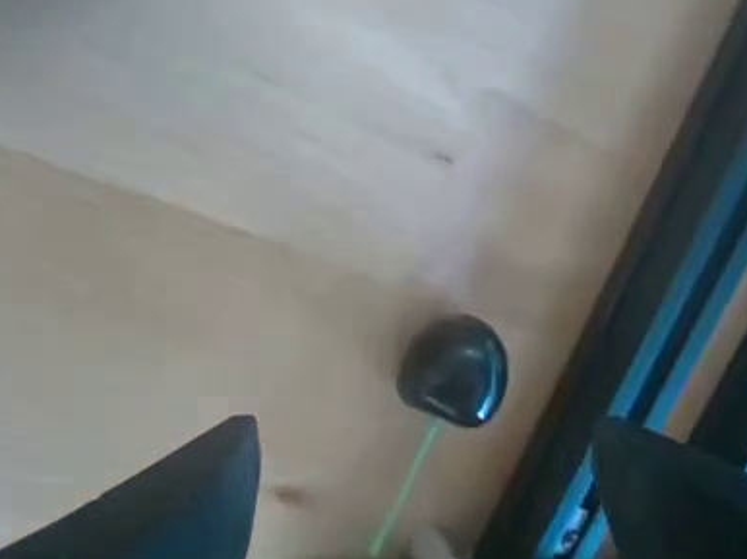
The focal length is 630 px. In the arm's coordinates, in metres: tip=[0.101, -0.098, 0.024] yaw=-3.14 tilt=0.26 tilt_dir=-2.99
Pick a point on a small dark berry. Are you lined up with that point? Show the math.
Small dark berry: at (455, 368)
Where the gripper would land: (381, 365)
Gap right in the image ≈ 0.013 m
Gap up in the image ≈ 0.003 m
Image right, in the arm's axes = (cos(yaw), sin(yaw)) = (cos(-3.14), sin(-3.14)) = (-1.000, -0.002)
Image up, in the arm's axes = (-sin(yaw), cos(yaw)) = (0.002, -1.000)
Move = gap right × image right + gap up × image up = 0.013 × (-1.000, -0.002) + 0.003 × (0.002, -1.000) = (-0.013, -0.003) m
New position = tip + move = (0.101, -0.098) + (-0.013, -0.003) = (0.088, -0.101) m
Distance to move = √((-0.013)² + (-0.003)²) = 0.013 m
Lined up (within 0.02 m)? 0.013 < 0.02, so yes
